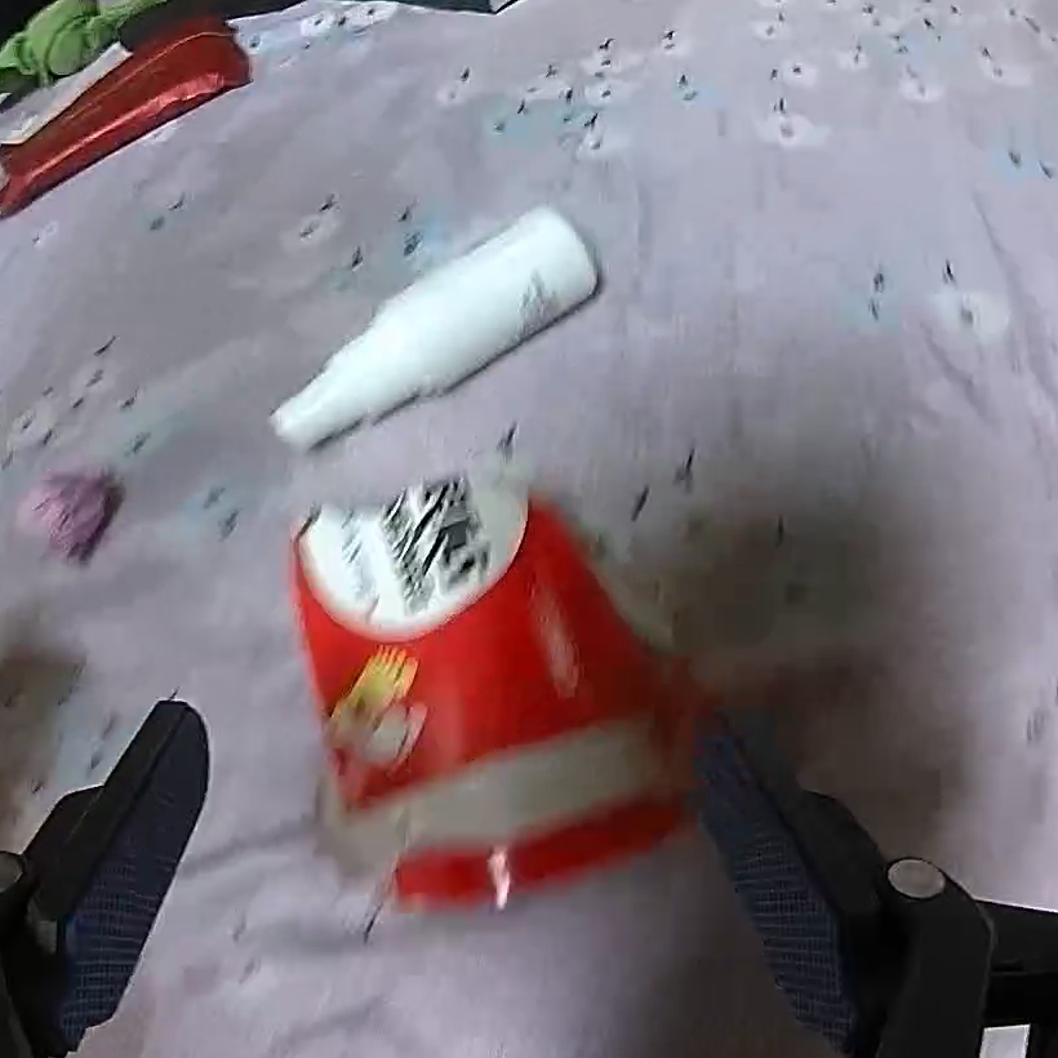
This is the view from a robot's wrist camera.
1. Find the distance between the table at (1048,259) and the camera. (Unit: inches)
7.3 inches
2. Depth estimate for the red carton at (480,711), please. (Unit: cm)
15.4 centimeters
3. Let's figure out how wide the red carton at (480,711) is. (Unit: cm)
8.1 centimeters
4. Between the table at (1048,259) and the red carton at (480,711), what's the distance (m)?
0.217 meters
